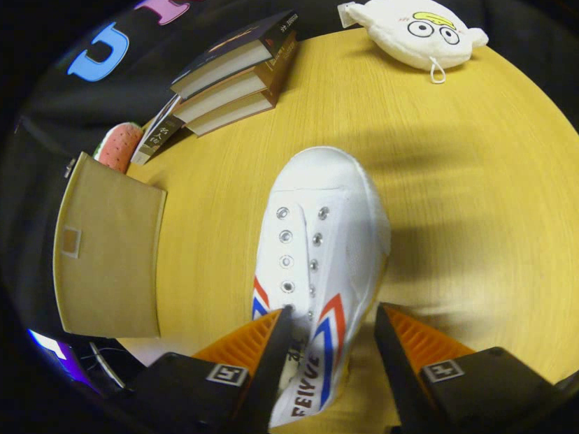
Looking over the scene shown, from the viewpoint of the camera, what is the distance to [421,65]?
0.18 m

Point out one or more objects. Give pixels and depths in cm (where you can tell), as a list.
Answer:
- red strawberry-like plush (119, 146)
- tan storage box (110, 263)
- thin booklet (156, 138): 38.1 cm
- wooden table (495, 193): 12.6 cm
- white canvas shoe (320, 242)
- white plush toy (422, 33)

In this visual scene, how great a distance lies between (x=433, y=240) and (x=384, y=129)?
13.3 cm

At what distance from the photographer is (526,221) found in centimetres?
10.4

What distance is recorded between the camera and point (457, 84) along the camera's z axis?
168 mm

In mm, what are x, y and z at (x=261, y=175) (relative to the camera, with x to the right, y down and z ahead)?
(-33, -54, 259)

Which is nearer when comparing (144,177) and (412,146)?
(412,146)

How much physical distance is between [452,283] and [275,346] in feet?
0.42

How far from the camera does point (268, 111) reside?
0.997 ft

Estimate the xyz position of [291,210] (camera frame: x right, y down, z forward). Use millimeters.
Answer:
(1, -5, 152)

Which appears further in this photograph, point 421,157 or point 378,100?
point 378,100

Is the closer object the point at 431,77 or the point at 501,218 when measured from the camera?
the point at 501,218

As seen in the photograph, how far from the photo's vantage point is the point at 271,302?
14.4cm

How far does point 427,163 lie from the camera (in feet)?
0.54

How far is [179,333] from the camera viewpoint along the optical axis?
0.26 meters

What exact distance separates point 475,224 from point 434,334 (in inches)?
4.05

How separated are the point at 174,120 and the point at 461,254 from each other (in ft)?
1.47

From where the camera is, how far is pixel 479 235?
0.413ft
